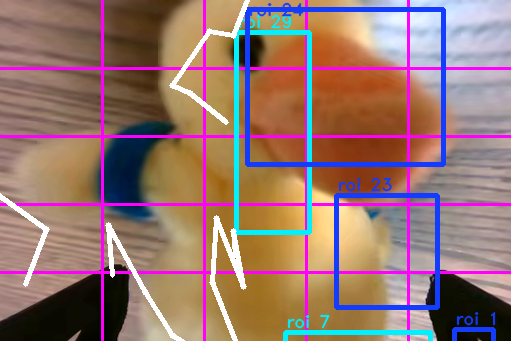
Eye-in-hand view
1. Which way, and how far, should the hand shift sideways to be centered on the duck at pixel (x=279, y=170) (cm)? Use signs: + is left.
-0.1
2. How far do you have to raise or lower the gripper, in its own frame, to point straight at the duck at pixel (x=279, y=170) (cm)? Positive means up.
4.3
